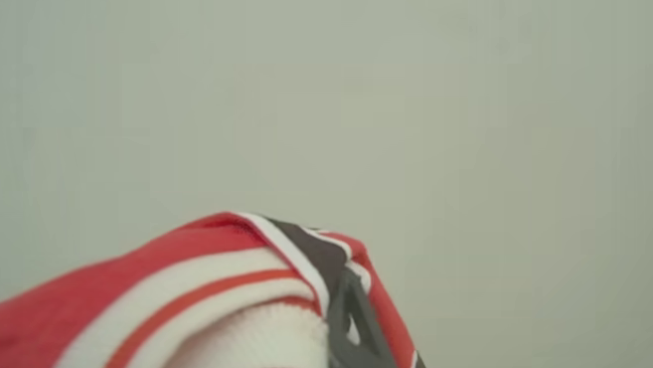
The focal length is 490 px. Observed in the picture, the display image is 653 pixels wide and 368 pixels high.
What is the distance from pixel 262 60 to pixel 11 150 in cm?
28.4

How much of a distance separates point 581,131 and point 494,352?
1.009ft

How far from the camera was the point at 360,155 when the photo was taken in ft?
1.881

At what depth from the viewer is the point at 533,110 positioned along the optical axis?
0.582 metres

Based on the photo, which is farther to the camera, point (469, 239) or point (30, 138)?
point (469, 239)

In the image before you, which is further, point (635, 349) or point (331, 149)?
point (635, 349)

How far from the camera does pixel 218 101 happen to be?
0.547m

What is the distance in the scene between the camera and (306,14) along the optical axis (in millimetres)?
542

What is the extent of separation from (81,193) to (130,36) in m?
0.176

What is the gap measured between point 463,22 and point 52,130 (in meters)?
0.455

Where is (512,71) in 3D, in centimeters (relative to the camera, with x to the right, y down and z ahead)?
(21.0, -12.6, 56.9)

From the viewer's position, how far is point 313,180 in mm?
572

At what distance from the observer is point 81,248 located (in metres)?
0.549

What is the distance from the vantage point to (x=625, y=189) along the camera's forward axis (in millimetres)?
610

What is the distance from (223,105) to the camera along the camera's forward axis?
548 millimetres

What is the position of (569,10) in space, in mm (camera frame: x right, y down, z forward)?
(264, -188, 553)

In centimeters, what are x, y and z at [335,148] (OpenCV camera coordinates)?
(0.9, -3.9, 56.9)

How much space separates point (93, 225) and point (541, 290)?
565 millimetres

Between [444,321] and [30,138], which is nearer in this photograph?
[30,138]

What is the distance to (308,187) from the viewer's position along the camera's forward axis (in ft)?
1.877

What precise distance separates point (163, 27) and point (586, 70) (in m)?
0.468
